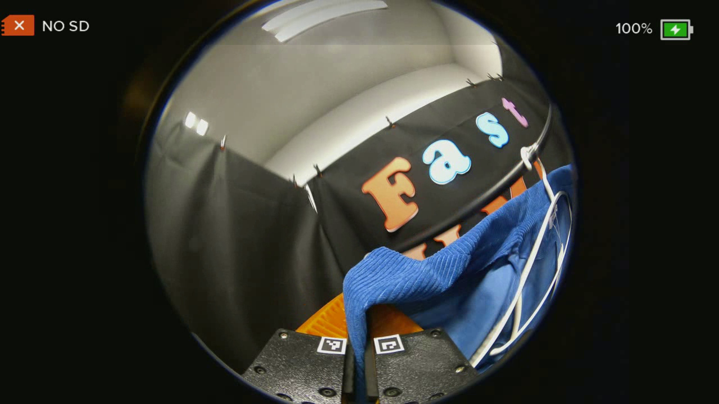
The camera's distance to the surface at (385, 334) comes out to 75 millimetres.
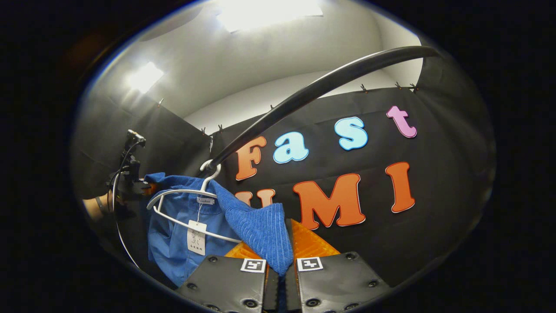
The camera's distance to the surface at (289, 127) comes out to 1011 millimetres.
